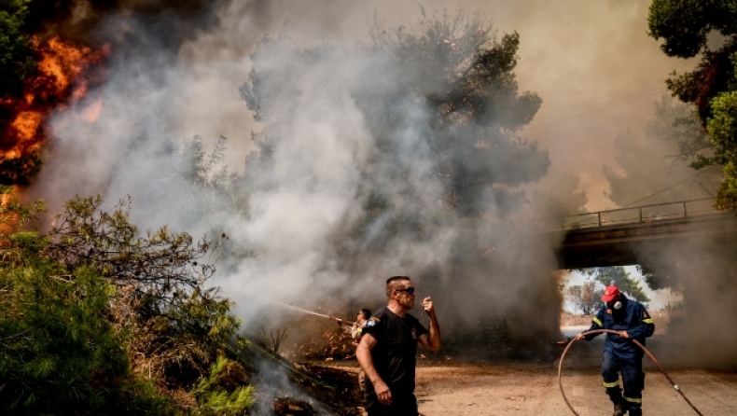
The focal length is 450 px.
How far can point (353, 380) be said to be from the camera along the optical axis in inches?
313

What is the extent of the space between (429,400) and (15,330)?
6.91 m

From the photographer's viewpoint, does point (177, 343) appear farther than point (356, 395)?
No

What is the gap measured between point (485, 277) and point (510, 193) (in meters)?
5.96

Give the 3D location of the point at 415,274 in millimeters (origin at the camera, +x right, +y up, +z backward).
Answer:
(1904, -2696, -18375)

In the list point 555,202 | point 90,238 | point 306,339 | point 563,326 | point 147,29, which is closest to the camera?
point 90,238

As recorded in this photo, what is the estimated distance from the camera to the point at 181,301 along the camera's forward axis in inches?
214

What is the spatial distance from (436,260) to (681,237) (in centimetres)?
954

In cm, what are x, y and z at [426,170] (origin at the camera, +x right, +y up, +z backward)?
(257, 166, -2002)

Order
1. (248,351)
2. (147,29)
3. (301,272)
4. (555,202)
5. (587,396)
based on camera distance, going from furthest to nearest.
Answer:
(555,202) > (301,272) > (147,29) > (587,396) > (248,351)

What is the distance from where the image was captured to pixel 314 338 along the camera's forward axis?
54.9 ft

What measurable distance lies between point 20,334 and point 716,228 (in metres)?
20.4

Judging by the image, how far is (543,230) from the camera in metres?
20.7

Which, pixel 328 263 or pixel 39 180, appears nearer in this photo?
pixel 39 180

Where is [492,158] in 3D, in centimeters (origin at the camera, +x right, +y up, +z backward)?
(610, 246, -2244)

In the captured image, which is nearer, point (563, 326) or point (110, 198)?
point (110, 198)

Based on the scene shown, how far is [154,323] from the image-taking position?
5164mm

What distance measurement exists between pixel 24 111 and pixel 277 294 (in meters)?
6.75

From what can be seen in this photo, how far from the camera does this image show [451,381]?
36.2ft

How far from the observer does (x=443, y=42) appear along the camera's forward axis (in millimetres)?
21016

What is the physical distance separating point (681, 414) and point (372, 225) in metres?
11.8

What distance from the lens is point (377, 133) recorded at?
1775cm

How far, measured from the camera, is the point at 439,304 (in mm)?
19656
